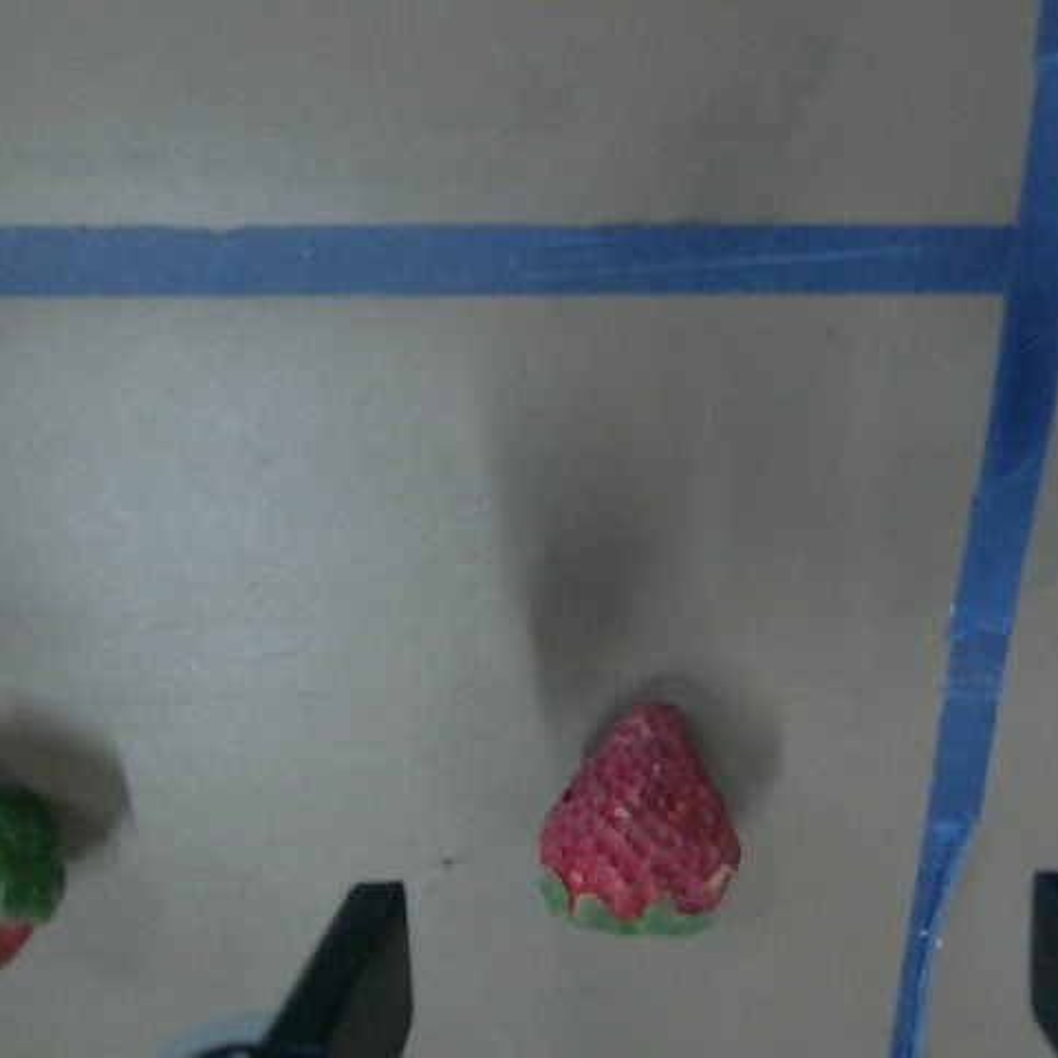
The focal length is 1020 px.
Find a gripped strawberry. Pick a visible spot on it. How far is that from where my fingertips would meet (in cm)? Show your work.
Where the fingertips would meet: pixel (713, 901), depth ≈ 16.0 cm
Gripped strawberry: pixel (640, 847), depth ≈ 15.5 cm
Forward = object depth − fingertip depth = 15.5 − 16.0 = -0.5 cm
Right of the fingertips ≈ -1.1 cm
Down from the fingertips ≈ -1.0 cm
Straight-line distance = √(forward² + right² + down²) = √((-0.5)² + (-1.1)² + (-1.0)²) = 1.6 cm
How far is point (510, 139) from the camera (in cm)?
14.0
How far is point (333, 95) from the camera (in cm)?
13.7
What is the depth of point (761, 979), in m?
0.200
